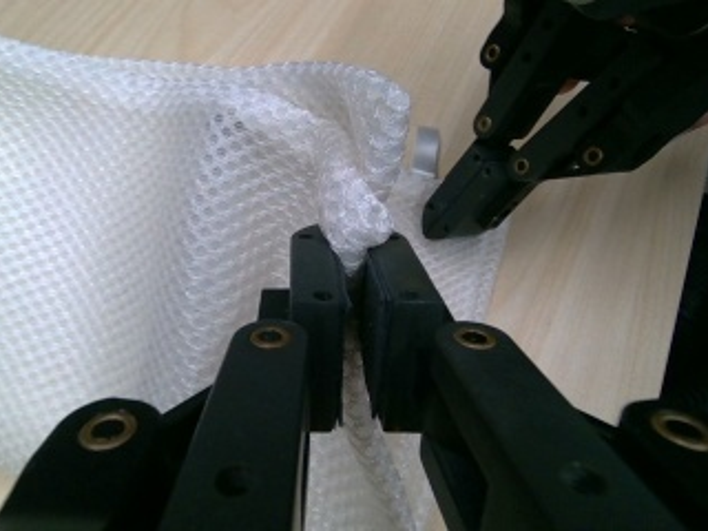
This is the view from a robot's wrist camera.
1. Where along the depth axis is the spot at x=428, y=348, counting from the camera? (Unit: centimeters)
8.3
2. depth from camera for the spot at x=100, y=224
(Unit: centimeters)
16.6
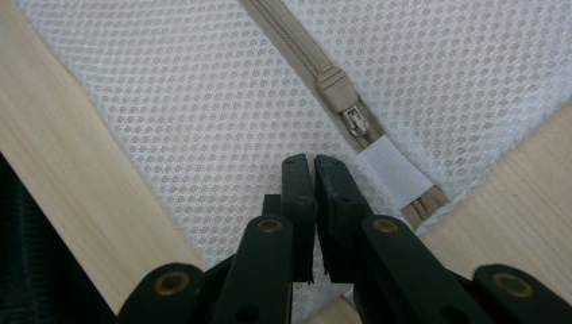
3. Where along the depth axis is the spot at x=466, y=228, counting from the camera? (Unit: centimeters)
10.9
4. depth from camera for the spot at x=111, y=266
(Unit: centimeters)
12.0
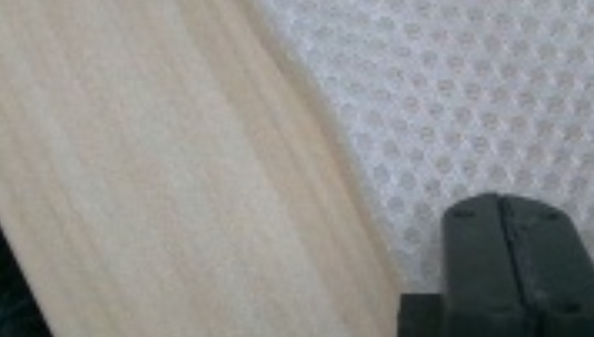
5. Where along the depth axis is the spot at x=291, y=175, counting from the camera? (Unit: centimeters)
12.1
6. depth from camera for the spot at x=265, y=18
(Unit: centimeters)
12.7
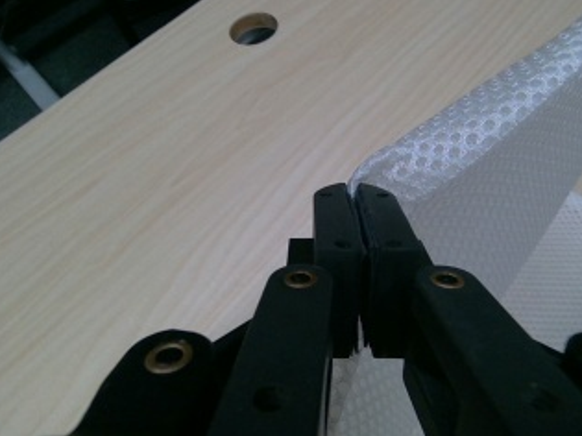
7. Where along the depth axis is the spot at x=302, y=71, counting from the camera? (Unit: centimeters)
36.9
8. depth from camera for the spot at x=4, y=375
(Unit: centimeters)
27.8
